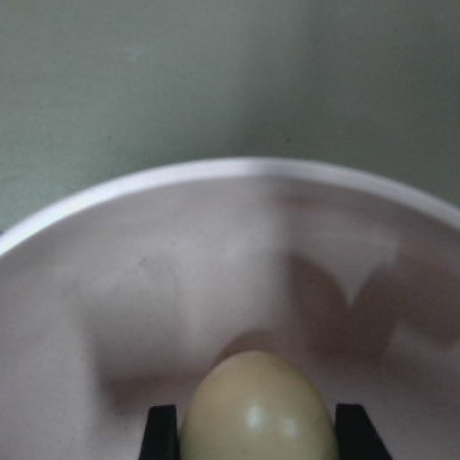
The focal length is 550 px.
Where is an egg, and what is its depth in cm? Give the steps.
Location: (258, 440)
Opposite edges: (180, 439), (334, 439)
Size in pixels = 334 - 180 = 154 px
True size ~ 3.9 cm
Depth = focal length * true size / size in pixels = 550 * 3.9 / 154 = 13.9 cm
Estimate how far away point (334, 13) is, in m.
0.159
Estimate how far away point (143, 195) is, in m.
0.099
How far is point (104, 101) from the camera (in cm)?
16.1
